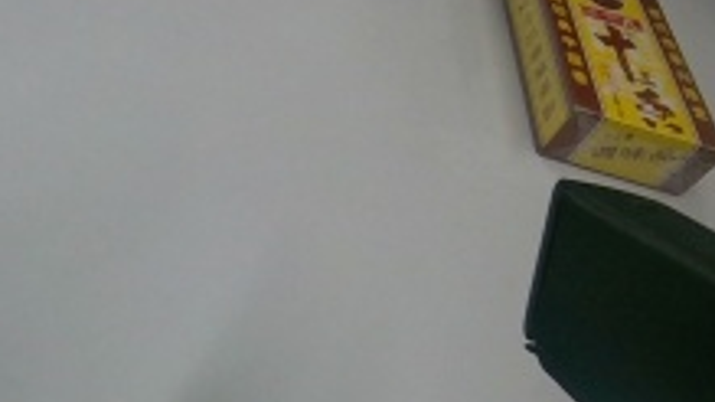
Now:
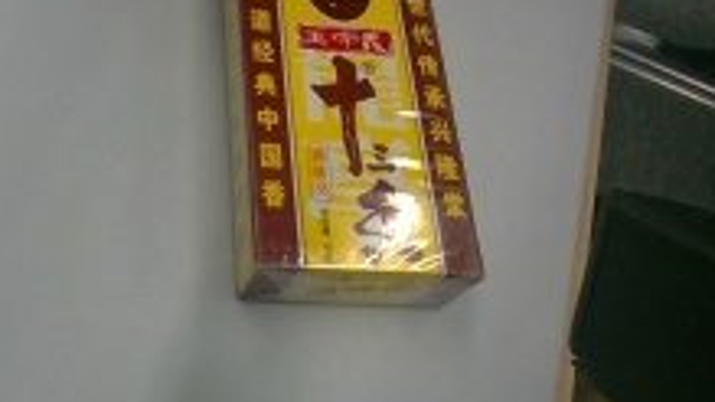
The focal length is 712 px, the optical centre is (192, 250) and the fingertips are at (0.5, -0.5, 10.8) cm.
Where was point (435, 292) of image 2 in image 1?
[685, 170]
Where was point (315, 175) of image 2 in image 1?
[605, 75]
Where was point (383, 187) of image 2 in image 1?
[650, 93]
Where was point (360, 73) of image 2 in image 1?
[624, 36]
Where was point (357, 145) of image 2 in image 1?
[629, 68]
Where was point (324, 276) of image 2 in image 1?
[616, 129]
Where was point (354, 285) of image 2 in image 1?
[630, 147]
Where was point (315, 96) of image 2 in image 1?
[597, 39]
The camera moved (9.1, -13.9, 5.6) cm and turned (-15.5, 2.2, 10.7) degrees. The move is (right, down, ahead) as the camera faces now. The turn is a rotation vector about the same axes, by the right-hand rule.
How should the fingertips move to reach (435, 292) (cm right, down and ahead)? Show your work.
In image 1: (685, 170)
Lens distortion: small
Without the rotation = (685, 170) rotated by (15.5, -2.2, -10.7) degrees = (644, -127)
Parallax in y = -127 - 292 = -419 px
Pixels from centre = -127 - 250 = -377 px
Depth = (focal length × move down - pixels from centre × move ahead) / parallax = (712 × (-13.9) - (-377) × 5.6) / (-419) = (-9896.8 - (-2111.2)) / (-419) = -7785.6 / (-419) = 18.6 cm
Right of the camera = (x - centre x) × depth / focal length = (435 - 192) × 18.6 / 712 = 6.3 cm
Down from the camera = (y - centre y) × depth / focal length = (292 - 250) × 18.6 / 712 = 1.1 cm
Offset = (right, down, depth) - fingertips = (6.3, 1.1, 18.6) - (0.5, -0.5, 10.8) = (5.8, 1.6, 7.8) cm
Between the fingers? no
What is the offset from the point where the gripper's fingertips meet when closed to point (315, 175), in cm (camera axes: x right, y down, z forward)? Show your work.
In image 1: (605, 75)
Lens distortion: small
Without the rotation = (605, 75) rotated by (15.5, -2.2, -10.7) degrees = (557, -226)
Parallax in y = -226 - 175 = -401 px
Pixels from centre = -226 - 250 = -476 px
Depth = (focal length × move down - pixels from centre × move ahead) / parallax = (712 × (-13.9) - (-476) × 5.6) / (-401) = (-9896.8 - (-2665.6)) / (-401) = -7231.2 / (-401) = 18.0 cm
Right of the camera = (x - centre x) × depth / focal length = (315 - 192) × 18.0 / 712 = 3.1 cm
Down from the camera = (y - centre y) × depth / focal length = (175 - 250) × 18.0 / 712 = -1.9 cm
Offset = (right, down, depth) - fingertips = (3.1, -1.9, 18.0) - (0.5, -0.5, 10.8) = (2.6, -1.4, 7.2) cm
Between the fingers? no
